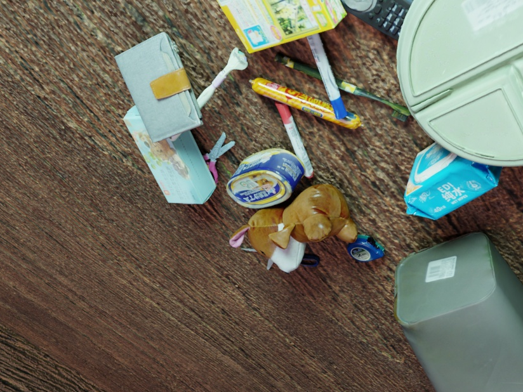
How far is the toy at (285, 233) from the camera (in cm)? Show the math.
Opposite edges: (231, 246), (342, 194)
Real size ~ 19.6 cm
Size in pixels = sqrt((342 - 231)**2 + (246 - 194)**2) = 123 px
Focal length ~ 580 px
Depth = focal length * real size / size in pixels = 580 * 19.6 / 123 = 92.4 cm
